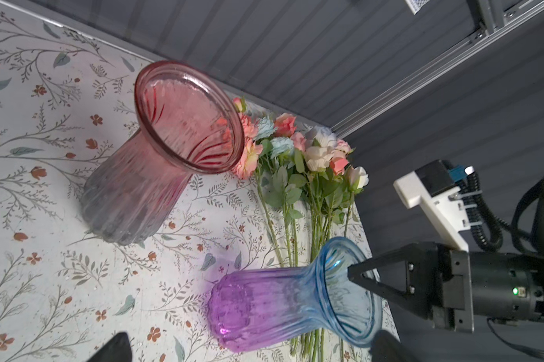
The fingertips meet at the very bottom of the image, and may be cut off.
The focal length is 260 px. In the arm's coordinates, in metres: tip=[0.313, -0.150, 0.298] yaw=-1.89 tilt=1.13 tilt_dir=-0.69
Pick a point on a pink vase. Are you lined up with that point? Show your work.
Pink vase: pixel (142, 178)
Spot straight below the gripper: (88, 359)
Offset right in the image: about -0.019 m, after correcting for the viewing angle (in raw pixels, the point is right of the landing spot)
Offset up in the image: about 0.135 m
Image right, in the arm's axes = (cos(yaw), sin(yaw)) = (cos(-1.89), sin(-1.89)) = (-0.314, -0.949)
Image up, in the arm's axes = (-sin(yaw), cos(yaw)) = (0.949, -0.314)
Move = offset right * image right + offset up * image up = -0.019 * (-0.314, -0.949) + 0.135 * (0.949, -0.314) = (0.134, -0.024) m
New position = tip + move = (0.313, -0.150) + (0.134, -0.024) = (0.447, -0.174) m
Length of the move = sqrt(0.134^2 + (-0.024)^2) = 0.136 m
Lined up (within 0.02 m)? 0.136 >= 0.02, so no
